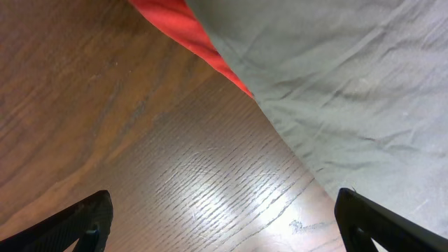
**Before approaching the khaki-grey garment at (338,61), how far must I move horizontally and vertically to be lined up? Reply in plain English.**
99mm right and 40mm up to line up with the khaki-grey garment at (338,61).

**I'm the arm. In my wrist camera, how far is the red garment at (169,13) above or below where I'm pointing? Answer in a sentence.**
That's 77mm up, gripper frame.

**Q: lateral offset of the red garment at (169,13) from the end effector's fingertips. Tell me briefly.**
Looks like 43mm left.

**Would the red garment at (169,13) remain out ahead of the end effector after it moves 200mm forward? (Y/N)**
N

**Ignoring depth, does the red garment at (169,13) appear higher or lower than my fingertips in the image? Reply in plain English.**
In the image, the red garment at (169,13) appears higher than the fingertips.

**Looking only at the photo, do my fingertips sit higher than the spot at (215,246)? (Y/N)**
Y.

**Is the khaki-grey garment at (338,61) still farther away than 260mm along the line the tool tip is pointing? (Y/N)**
N

